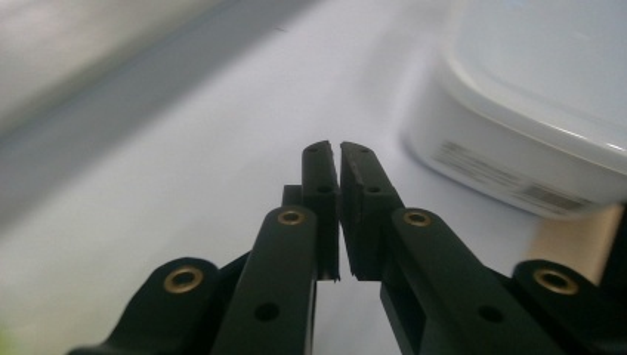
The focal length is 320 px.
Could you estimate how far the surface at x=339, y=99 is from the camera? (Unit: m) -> 0.194 meters
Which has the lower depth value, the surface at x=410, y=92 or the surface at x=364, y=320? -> the surface at x=364, y=320
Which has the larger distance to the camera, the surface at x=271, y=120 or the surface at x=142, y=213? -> the surface at x=271, y=120
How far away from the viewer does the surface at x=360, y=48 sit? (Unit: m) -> 0.217 meters
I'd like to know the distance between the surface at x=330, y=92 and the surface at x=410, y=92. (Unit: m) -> 0.051 meters
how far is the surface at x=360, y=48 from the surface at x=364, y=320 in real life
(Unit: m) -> 0.170 meters
